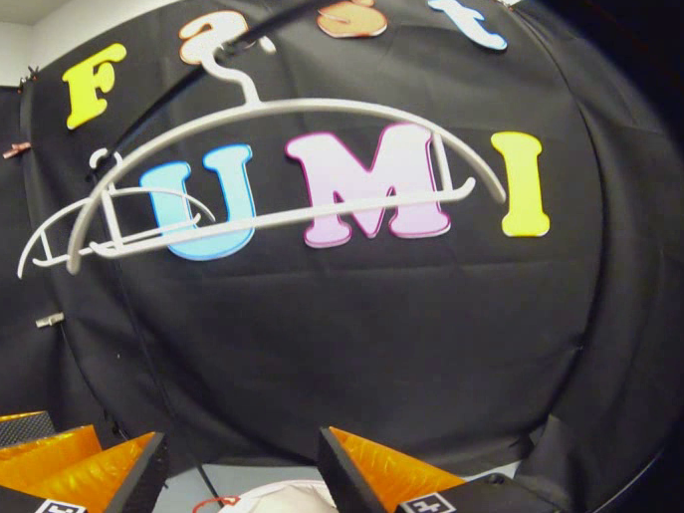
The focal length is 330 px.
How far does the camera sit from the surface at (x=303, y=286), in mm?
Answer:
551mm
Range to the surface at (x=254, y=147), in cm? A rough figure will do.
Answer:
52cm
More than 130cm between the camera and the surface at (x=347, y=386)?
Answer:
No
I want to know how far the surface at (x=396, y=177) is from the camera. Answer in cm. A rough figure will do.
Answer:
54cm
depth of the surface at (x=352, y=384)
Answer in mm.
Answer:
572mm
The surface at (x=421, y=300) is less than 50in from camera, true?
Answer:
Yes
